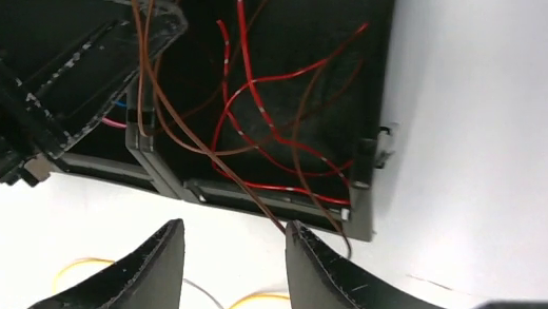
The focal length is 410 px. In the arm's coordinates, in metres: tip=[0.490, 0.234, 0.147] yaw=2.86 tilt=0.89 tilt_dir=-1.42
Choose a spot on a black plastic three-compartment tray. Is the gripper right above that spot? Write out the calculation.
Black plastic three-compartment tray: at (323, 3)
Spot straight below the gripper: (308, 195)
Offset right in the image ≈ -0.003 m
Offset up in the image ≈ 0.110 m
Image right, in the arm's axes = (cos(yaw), sin(yaw)) = (cos(2.86), sin(2.86)) = (-0.961, 0.278)
Image up, in the arm's axes = (-sin(yaw), cos(yaw)) = (-0.278, -0.961)
Move = offset right · image right + offset up · image up = -0.003 · (-0.961, 0.278) + 0.110 · (-0.278, -0.961) = (-0.028, -0.107) m
Goal = tip + move = (0.490, 0.234) + (-0.028, -0.107) = (0.462, 0.127) m
Distance to move = √((-0.028)² + (-0.107)²) = 0.111 m
Lined up (within 0.02 m)? 0.111 ≥ 0.02, so no
